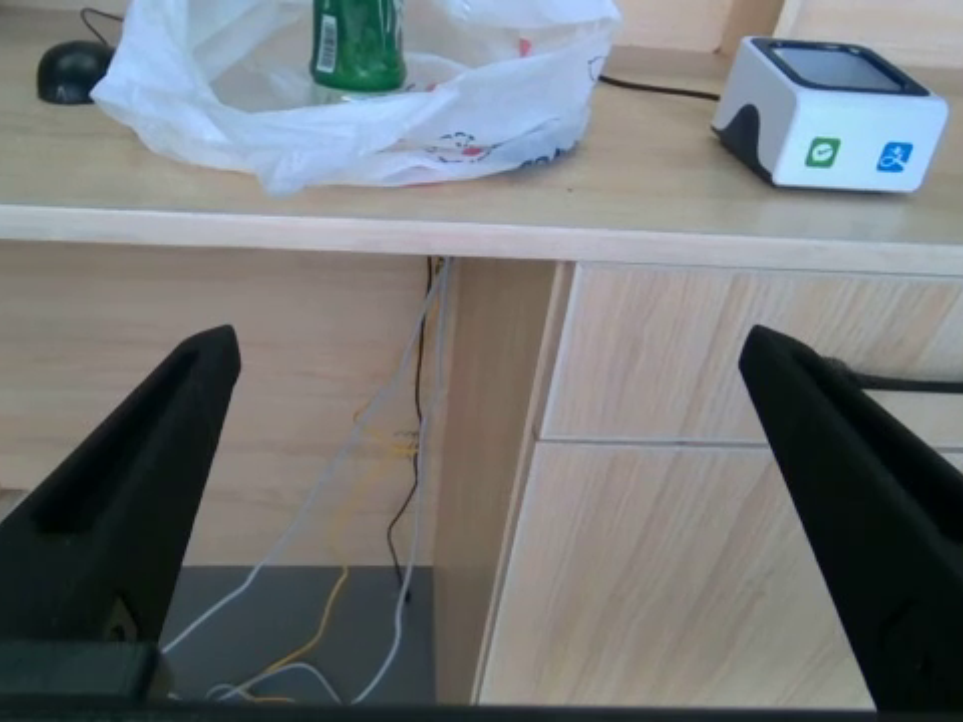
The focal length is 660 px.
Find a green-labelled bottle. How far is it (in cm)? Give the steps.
Location: (356, 67)
Edge pixels: (313, 49), (402, 49)
Size in the image = 402 − 313 = 89 px
Actual size ≈ 5.8 cm
Distance = focal length × actual size / size in the image = 660 × 5.8 / 89 = 43.0 cm
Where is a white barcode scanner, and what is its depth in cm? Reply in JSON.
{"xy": [829, 121], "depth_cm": 34.8}
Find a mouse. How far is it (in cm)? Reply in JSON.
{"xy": [75, 61], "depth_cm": 44.0}
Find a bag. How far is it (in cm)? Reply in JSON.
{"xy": [520, 119], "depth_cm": 36.2}
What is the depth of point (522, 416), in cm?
42.4
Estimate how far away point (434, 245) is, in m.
0.33
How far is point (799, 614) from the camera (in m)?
0.52
